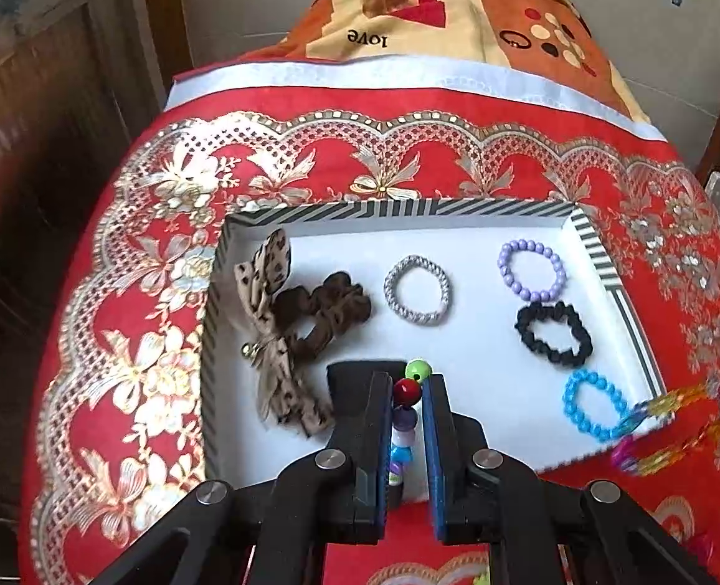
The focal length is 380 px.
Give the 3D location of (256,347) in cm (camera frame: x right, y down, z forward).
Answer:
(-7.3, 3.8, 26.1)

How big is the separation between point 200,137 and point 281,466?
34.7 cm

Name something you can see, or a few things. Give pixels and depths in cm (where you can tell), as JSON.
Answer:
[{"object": "clear chain bracelet", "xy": [658, 430]}, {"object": "striped tray", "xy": [595, 256], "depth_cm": 30.5}, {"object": "folded blanket", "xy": [440, 13], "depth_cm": 41.7}, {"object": "red-and-gold tablecloth", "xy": [116, 337], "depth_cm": 27.9}]

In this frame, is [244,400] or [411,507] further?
[244,400]

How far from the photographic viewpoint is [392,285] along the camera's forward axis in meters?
0.308

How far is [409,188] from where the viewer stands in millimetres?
375

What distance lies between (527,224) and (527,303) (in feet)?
0.298

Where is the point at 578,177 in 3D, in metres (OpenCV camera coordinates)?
(0.259, -0.140, 0.394)

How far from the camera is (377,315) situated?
29.4 centimetres

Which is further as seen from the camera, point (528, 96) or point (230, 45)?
point (230, 45)

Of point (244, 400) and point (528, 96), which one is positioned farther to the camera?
point (528, 96)

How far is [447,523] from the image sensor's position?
0.064 meters

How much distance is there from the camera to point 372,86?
40.1 cm

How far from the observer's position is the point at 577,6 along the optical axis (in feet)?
1.678

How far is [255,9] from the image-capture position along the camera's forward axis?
0.578m

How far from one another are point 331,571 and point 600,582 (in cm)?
20.7

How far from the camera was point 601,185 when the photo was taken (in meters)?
0.392

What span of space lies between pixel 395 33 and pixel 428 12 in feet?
0.207
